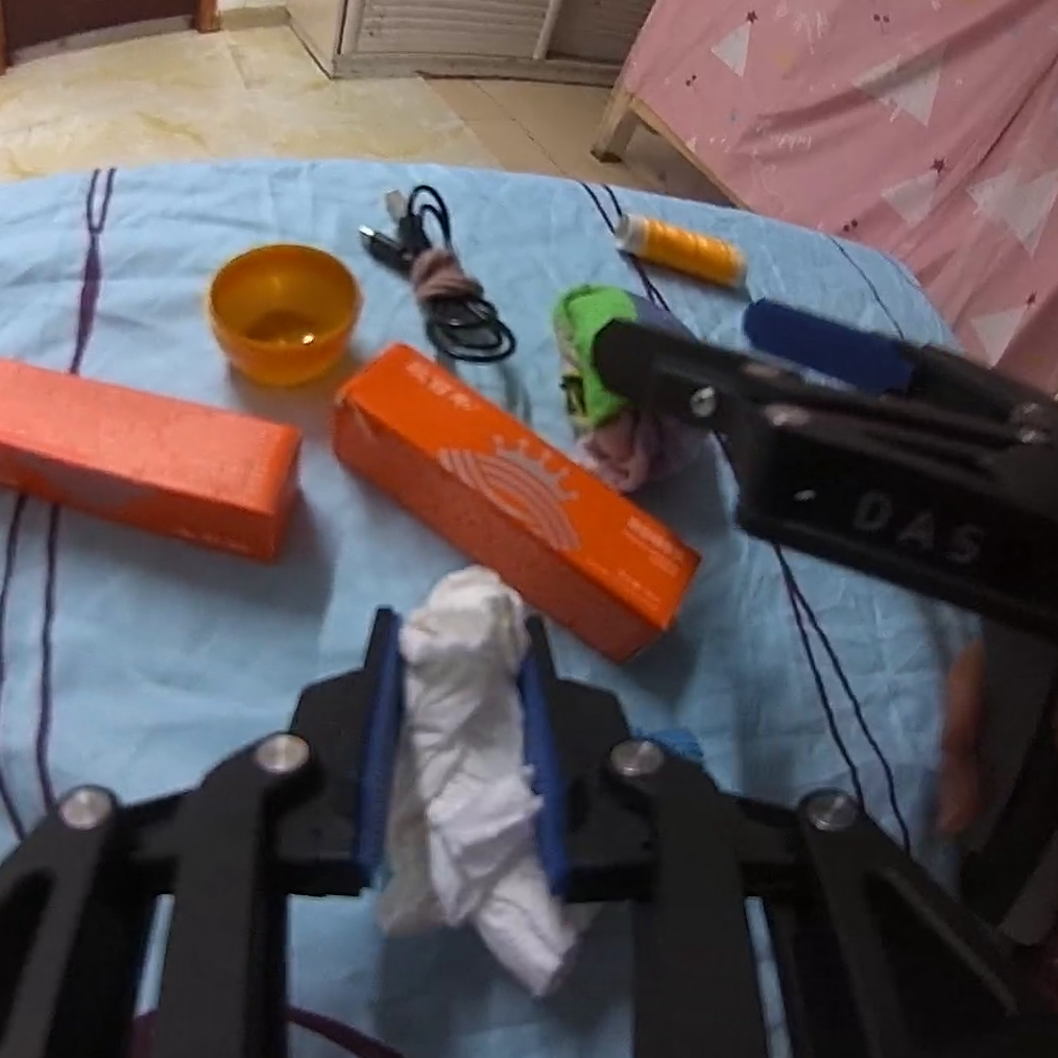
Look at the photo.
> Once the photo is flipped left to right, which side of the frame holds the orange bowl seen at (x=283, y=326), left or right?
Right
> The orange bowl seen at (x=283, y=326) should sit in the middle of the final image. Trimming is not allowed, only adding canvas: which side, left or right?
Left
